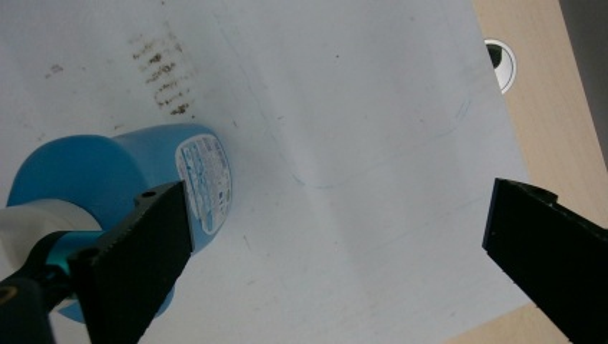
### Depth reading at the bottle @ (108, 168)? A rough figure will do.
115 millimetres

### What distance separates the surface at (410, 155) from the camera? A rough figure will do.
284 millimetres

### What is the distance between the camera and the surface at (564, 30)? A rough figure will do.
297 millimetres

### Depth estimate for the surface at (367, 115), please. A rough figure will do.
276 millimetres

### Please report the distance between the lens and the surface at (479, 58). A rough figure will do.
275 millimetres

### Say the depth of the surface at (359, 155). A rough figure will do.
281 millimetres

